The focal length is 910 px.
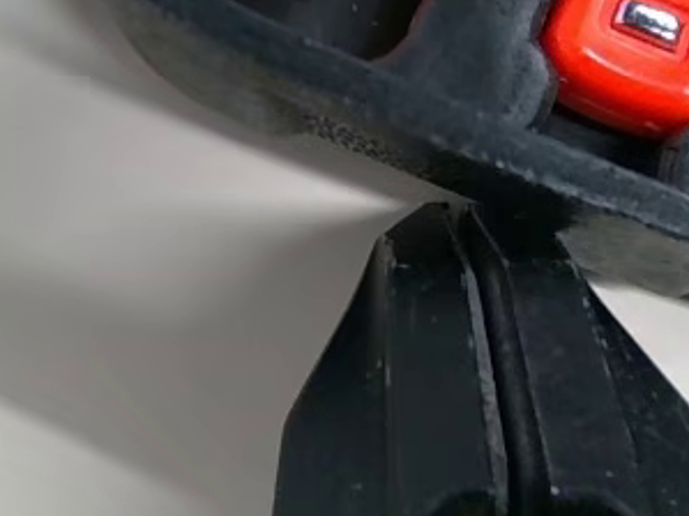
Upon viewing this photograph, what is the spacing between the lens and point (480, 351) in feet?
0.23

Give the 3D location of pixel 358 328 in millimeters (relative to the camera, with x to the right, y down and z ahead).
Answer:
(1, 6, 77)

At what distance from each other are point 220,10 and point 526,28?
1.23 inches

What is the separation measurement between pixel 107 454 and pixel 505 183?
0.05 m

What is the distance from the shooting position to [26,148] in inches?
4.02

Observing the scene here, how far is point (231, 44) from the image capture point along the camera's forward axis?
0.08 meters

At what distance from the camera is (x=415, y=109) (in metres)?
0.07

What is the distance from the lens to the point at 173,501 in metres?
0.10

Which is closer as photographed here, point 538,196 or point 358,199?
point 538,196

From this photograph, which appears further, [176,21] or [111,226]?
[111,226]

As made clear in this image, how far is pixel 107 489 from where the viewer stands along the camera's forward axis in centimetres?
9.6

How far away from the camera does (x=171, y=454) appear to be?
0.318 ft

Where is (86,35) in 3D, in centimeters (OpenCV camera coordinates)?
(-3.0, -2.6, 10.5)

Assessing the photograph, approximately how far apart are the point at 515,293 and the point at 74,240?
5.1 centimetres

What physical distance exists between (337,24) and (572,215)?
3.6cm

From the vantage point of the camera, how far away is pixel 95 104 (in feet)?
0.34

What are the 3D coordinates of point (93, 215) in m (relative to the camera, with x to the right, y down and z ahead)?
(-0.028, -0.005, 0.102)

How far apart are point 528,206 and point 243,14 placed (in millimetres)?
30

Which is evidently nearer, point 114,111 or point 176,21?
point 176,21

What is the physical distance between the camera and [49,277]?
10.0cm
